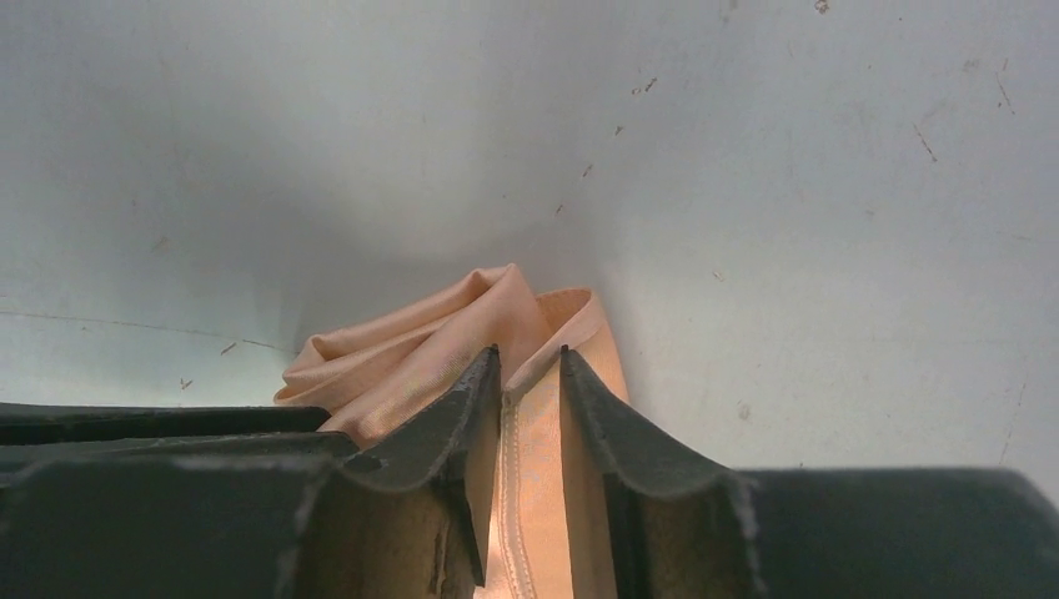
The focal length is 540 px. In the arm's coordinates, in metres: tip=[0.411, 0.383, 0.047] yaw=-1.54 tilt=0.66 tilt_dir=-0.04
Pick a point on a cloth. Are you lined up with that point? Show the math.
Cloth: at (372, 368)
Going straight down, the gripper lands at: (526, 348)
Gap right in the picture ~ -0.044 m
Gap up in the picture ~ -0.004 m
Picture right, in the arm's axes = (cos(yaw), sin(yaw)) = (cos(-1.54), sin(-1.54)) = (0.031, -1.000)
Picture up, in the arm's axes = (-sin(yaw), cos(yaw)) = (1.000, 0.031)
Move = gap right * picture right + gap up * picture up = -0.044 * (0.031, -1.000) + (-0.004) * (1.000, 0.031) = (-0.005, 0.044) m
New position = tip + move = (0.411, 0.383) + (-0.005, 0.044) = (0.406, 0.427) m
Length of the move = sqrt((-0.005)**2 + 0.044**2) = 0.044 m
Lined up (within 0.02 m)? 0.044 >= 0.02, so no
